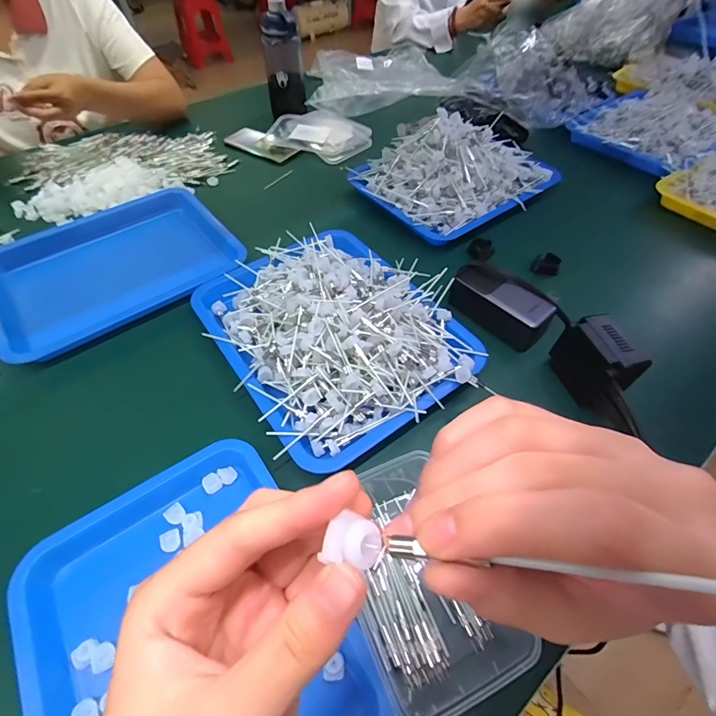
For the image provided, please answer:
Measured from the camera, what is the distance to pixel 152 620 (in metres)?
0.12

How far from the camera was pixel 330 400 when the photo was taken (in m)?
0.41

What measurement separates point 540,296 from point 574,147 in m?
0.61

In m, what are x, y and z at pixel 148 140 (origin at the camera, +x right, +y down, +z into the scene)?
(-0.431, -0.449, 0.800)

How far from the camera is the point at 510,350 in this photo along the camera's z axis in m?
0.52

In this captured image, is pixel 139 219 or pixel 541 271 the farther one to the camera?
pixel 139 219

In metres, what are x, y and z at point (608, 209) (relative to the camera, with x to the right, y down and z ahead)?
(0.531, -0.316, 0.824)

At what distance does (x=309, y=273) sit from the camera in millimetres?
495

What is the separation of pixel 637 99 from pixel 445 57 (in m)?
0.63

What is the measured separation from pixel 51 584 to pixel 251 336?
0.30m

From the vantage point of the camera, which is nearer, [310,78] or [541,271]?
[541,271]

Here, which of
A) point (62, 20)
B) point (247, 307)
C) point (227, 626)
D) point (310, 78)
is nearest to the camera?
point (227, 626)

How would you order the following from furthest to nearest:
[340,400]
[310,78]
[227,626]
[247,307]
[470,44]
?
[470,44] → [310,78] → [247,307] → [340,400] → [227,626]

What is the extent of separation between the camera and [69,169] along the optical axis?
2.498 ft

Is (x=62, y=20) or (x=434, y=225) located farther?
(x=62, y=20)

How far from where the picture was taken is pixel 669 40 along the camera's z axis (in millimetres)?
1132

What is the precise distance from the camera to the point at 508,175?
696mm

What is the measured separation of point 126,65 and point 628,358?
1.12 m

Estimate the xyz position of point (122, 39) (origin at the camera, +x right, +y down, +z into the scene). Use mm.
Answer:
(-504, -682, 831)

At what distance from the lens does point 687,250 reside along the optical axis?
0.72 meters

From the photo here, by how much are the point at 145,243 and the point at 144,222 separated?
0.158 feet

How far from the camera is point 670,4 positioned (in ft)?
3.50

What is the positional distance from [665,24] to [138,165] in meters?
1.38
